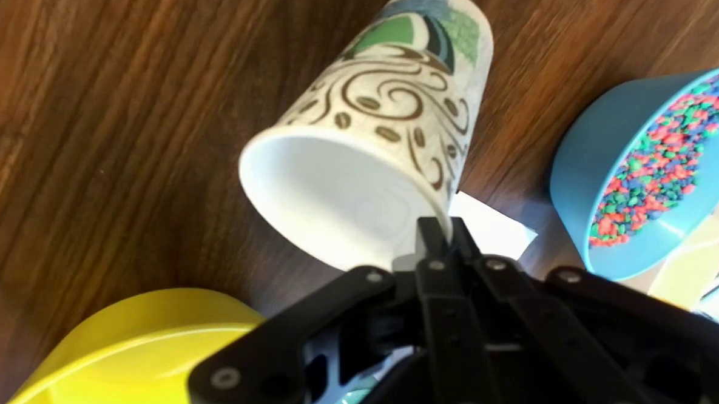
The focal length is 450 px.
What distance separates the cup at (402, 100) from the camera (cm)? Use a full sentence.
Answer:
In camera coordinates, the cup at (402, 100) has a depth of 15.6 cm.
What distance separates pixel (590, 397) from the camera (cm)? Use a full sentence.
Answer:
In camera coordinates, pixel (590, 397) has a depth of 7.3 cm.
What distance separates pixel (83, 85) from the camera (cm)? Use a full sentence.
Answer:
In camera coordinates, pixel (83, 85) has a depth of 18.9 cm.
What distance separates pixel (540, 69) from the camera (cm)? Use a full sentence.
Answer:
In camera coordinates, pixel (540, 69) has a depth of 30.1 cm.
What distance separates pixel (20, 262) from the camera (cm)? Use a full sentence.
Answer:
In camera coordinates, pixel (20, 262) has a depth of 21.5 cm.
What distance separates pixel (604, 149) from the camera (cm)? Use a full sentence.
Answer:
In camera coordinates, pixel (604, 149) has a depth of 29.6 cm.
